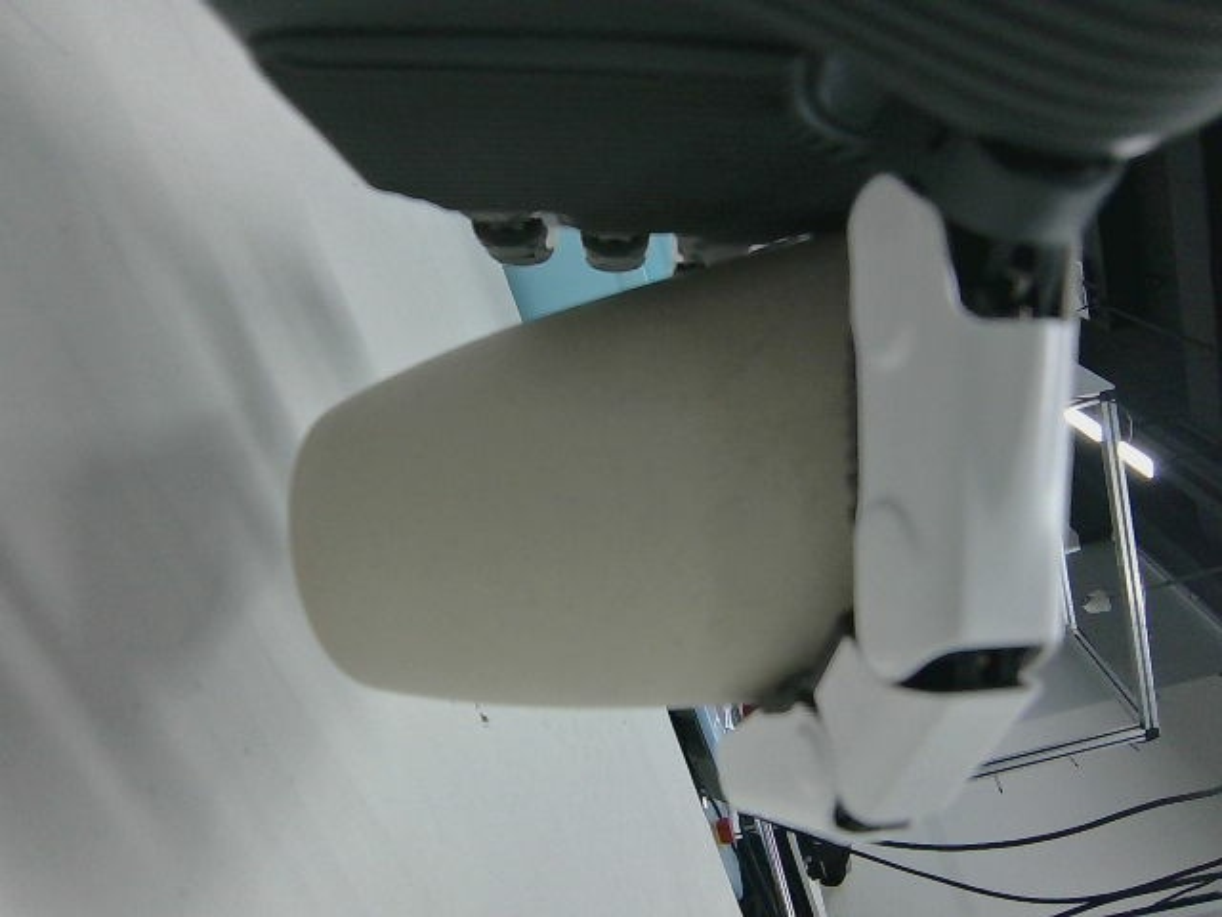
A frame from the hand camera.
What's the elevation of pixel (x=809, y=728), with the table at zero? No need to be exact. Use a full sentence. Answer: Relative to the table, the height of pixel (x=809, y=728) is 11 centimeters.
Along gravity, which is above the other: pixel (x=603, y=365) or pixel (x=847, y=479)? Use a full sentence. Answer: The one that's higher is pixel (x=847, y=479).
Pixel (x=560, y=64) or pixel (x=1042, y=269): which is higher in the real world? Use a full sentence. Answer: Of pixel (x=560, y=64) and pixel (x=1042, y=269), pixel (x=1042, y=269) is higher.
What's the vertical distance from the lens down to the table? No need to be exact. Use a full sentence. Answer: The lens's height over the table is 12 centimeters.
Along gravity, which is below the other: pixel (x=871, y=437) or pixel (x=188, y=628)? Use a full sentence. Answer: Of pixel (x=871, y=437) and pixel (x=188, y=628), pixel (x=188, y=628) is lower.
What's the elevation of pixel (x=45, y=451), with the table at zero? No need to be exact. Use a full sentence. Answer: Relative to the table, the height of pixel (x=45, y=451) is 0 centimeters.
